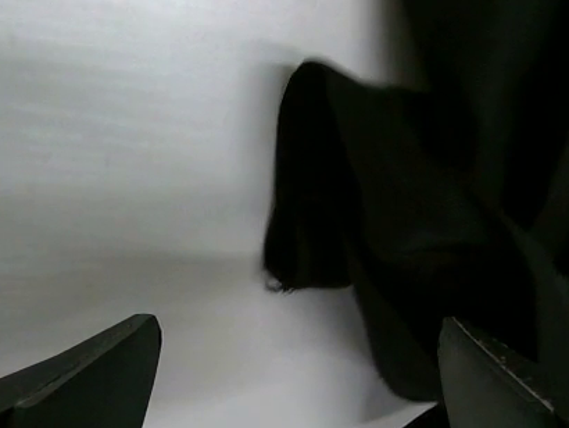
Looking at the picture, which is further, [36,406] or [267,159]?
[267,159]

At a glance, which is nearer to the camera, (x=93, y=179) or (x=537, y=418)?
(x=537, y=418)

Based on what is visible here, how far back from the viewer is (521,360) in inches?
4.01

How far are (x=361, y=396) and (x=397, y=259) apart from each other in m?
0.153

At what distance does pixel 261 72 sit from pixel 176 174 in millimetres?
45

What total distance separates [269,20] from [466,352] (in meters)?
0.123

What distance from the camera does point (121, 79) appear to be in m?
0.170

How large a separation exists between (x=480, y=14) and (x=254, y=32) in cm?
7.3

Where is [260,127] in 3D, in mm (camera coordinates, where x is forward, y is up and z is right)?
(198, 30, -8)

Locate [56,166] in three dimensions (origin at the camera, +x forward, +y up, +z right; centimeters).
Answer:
(17.1, 1.4, -6.9)

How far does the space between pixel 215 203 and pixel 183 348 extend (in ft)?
0.213

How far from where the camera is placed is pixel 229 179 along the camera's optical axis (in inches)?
7.90

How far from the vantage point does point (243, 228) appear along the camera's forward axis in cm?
21.3

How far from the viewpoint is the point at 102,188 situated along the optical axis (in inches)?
7.10

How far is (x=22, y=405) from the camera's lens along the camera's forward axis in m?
0.085

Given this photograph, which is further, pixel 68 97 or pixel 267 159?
pixel 267 159

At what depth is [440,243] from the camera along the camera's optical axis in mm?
165

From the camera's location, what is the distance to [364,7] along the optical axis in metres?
0.198

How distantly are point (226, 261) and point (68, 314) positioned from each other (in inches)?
2.38

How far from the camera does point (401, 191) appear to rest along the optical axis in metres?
0.164

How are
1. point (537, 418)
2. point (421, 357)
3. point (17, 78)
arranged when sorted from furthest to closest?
point (421, 357) > point (17, 78) > point (537, 418)

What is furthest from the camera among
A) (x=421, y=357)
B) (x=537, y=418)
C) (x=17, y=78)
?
(x=421, y=357)

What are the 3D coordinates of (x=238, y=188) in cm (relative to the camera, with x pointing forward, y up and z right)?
(20.4, 0.9, -1.7)
